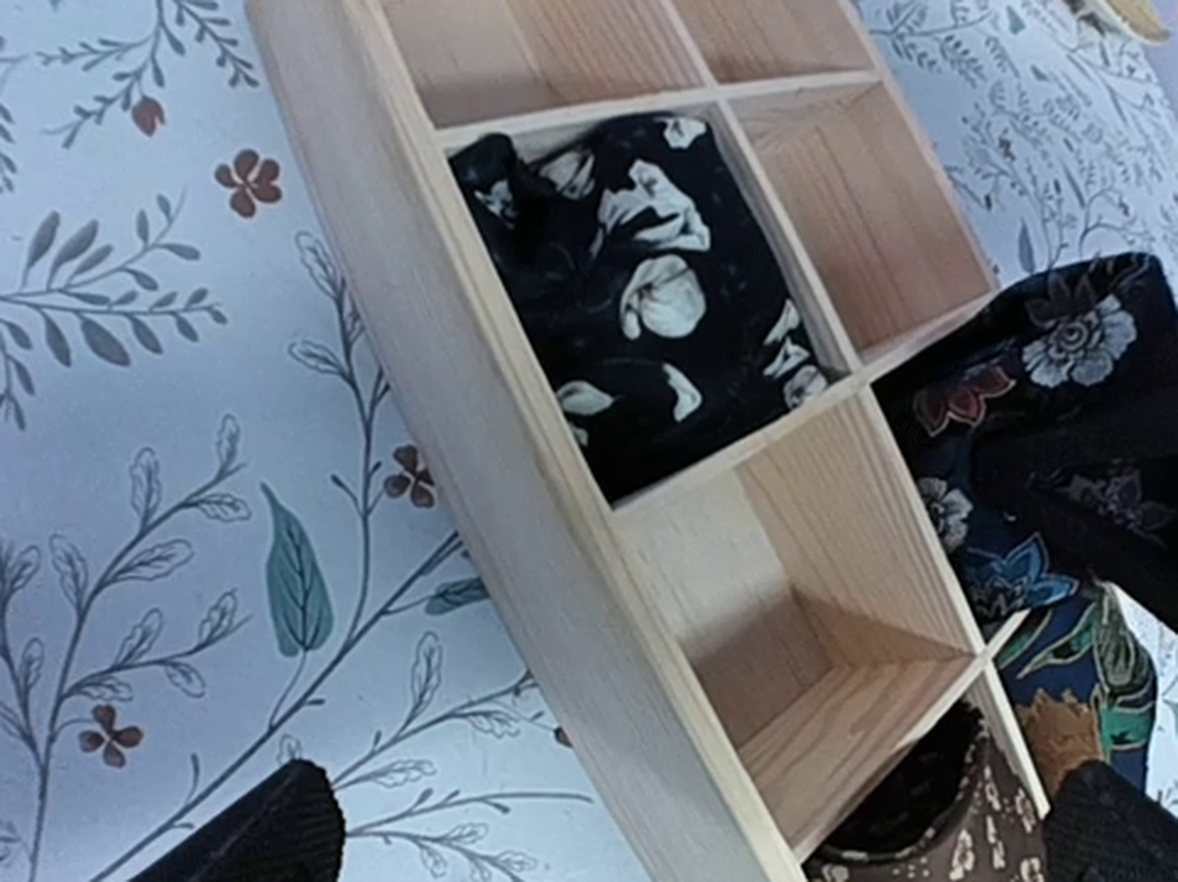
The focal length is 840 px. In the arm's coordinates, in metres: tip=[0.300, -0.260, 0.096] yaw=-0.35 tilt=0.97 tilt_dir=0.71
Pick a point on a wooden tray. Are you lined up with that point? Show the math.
Wooden tray: at (745, 630)
Spot straight below the gripper: (449, 759)
Offset right in the picture ≈ 0.078 m
Offset up in the picture ≈ 0.033 m
Picture right, in the arm's axes = (cos(yaw), sin(yaw)) = (cos(-0.35), sin(-0.35)) = (0.939, -0.343)
Picture up, in the arm's axes = (-sin(yaw), cos(yaw)) = (0.343, 0.939)
Move = offset right * picture right + offset up * picture up = 0.078 * (0.939, -0.343) + 0.033 * (0.343, 0.939) = (0.085, 0.004) m
Target = tip + move = (0.300, -0.260) + (0.085, 0.004) = (0.385, -0.256) m
Distance to move = sqrt(0.085^2 + 0.004^2) = 0.085 m
Lined up (within 0.02 m)? 0.085 >= 0.02, so no
